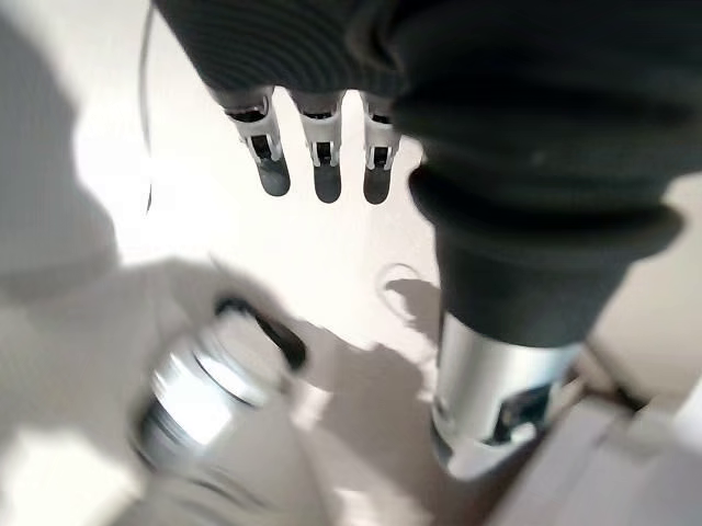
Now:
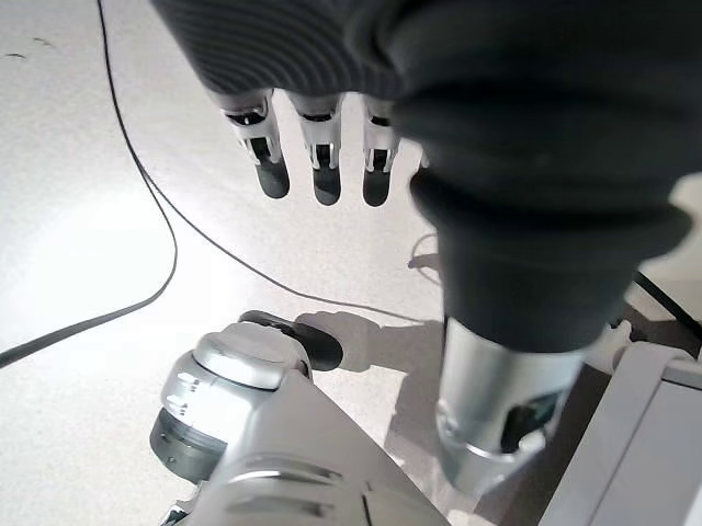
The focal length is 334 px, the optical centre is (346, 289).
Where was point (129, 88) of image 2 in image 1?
[157, 59]
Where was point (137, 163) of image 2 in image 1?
[150, 132]
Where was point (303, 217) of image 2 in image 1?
[300, 216]
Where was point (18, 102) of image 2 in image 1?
[42, 48]
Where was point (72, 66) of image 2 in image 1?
[105, 25]
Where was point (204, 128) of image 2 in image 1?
[222, 113]
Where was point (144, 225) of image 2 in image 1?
[144, 192]
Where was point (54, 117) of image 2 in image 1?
[76, 70]
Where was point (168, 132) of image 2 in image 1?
[186, 108]
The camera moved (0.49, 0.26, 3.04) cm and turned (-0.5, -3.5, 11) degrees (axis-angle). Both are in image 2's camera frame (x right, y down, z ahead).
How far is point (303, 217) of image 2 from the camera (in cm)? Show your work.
Match in image 1: (300, 216)
Lens distortion: small
Corrected for the turn = (300, 216) rotated by (0.5, 3.5, -11) degrees = (307, 222)
Parallax in y = 222 - 217 = 5 px, too small to triangulate
Estimated depth ≈ 61.7 cm
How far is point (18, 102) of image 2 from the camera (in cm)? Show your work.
Match in image 1: (42, 48)
Lens distortion: small
Corrected for the turn = (42, 48) rotated by (0.5, 3.5, -11) degrees = (38, 115)
Parallax in x = 38 - 18 = 20 px
Pixels from centre = 38 - 346 = -308 px
Depth = (focal length · move right - pixels from centre · move ahead) / parallax = (334 · 0.49 - (-308) · 3.04) / 20 = (163.66 - (-936.32)) / 20 = 1099.98 / 20 = 55.0 cm
